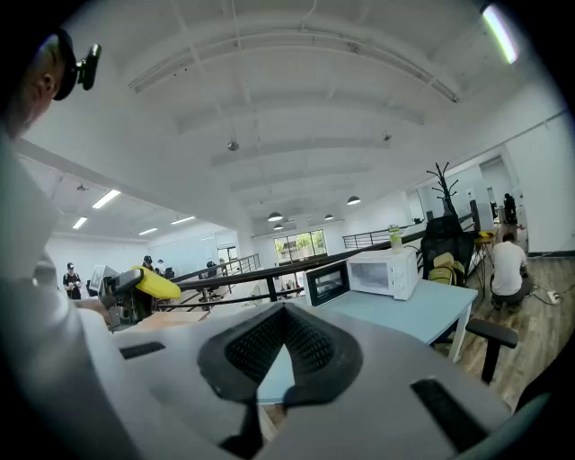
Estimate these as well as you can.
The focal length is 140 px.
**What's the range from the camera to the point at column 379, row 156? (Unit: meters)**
roughly 3.949 meters

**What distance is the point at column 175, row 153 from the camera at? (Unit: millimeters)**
roughly 2210 millimeters

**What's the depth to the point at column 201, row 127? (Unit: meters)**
roughly 1.871 meters

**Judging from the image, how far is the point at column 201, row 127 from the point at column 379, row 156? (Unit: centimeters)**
roughly 533.9 centimeters

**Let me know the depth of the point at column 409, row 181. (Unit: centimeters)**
roughly 331.6 centimeters

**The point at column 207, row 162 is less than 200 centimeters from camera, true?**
no

